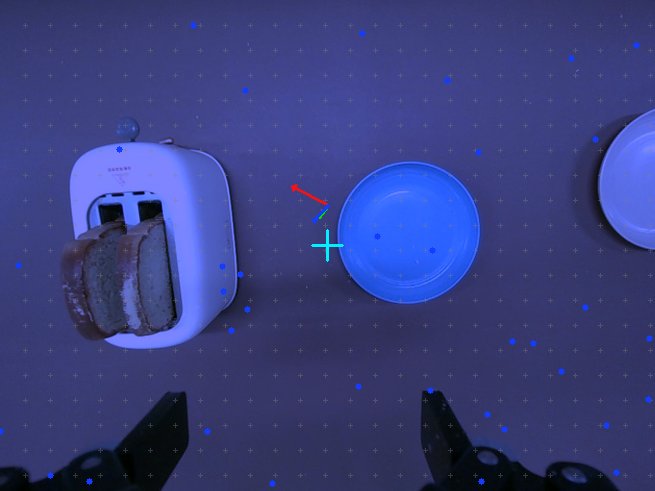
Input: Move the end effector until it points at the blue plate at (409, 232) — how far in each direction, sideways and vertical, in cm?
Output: right by 12.2 cm, up by 5.1 cm
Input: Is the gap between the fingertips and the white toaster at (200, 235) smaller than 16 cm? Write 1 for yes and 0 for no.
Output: 0
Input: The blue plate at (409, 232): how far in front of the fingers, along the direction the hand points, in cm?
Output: 40.7 cm
